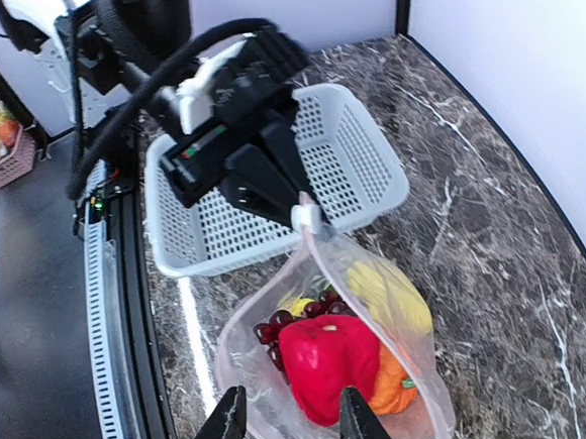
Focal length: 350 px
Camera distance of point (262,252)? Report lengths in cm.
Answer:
40.9 cm
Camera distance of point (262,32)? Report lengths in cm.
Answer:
12.4 cm
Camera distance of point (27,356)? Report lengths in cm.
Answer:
46.6 cm
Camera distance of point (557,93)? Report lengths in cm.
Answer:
44.0 cm
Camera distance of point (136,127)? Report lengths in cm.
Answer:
71.6 cm
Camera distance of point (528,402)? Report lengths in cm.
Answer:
35.7 cm
